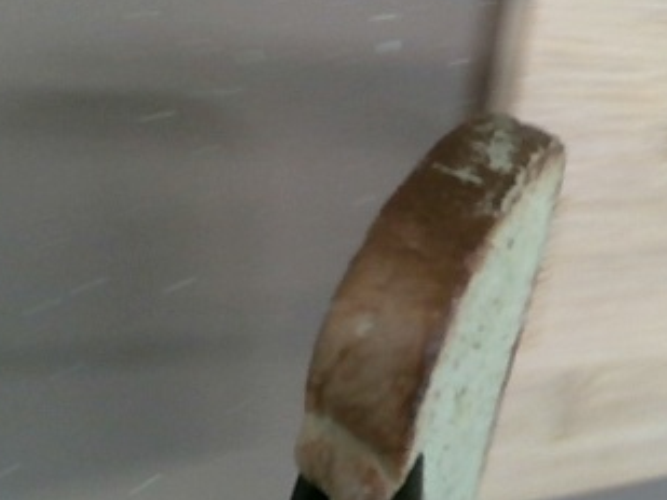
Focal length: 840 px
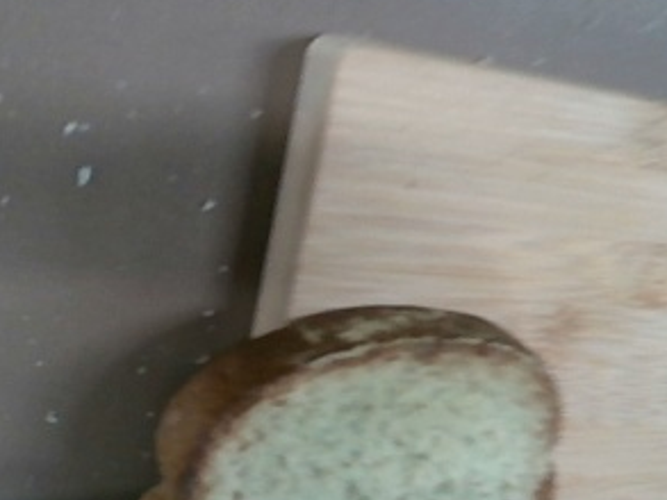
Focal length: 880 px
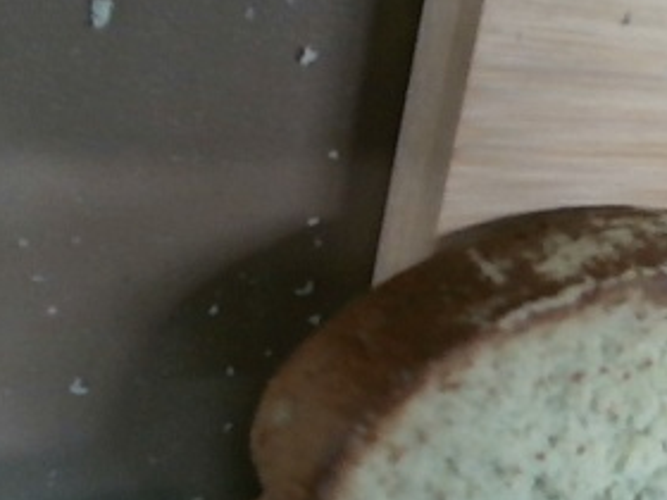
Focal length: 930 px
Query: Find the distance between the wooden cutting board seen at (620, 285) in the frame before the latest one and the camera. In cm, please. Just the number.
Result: 23.9
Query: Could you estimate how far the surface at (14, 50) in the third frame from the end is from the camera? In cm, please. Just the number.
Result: 25.0
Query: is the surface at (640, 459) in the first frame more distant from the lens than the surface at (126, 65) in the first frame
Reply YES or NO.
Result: YES
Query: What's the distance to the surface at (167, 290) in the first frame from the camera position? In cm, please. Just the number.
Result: 29.7
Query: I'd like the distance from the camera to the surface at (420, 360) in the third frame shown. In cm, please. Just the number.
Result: 11.6
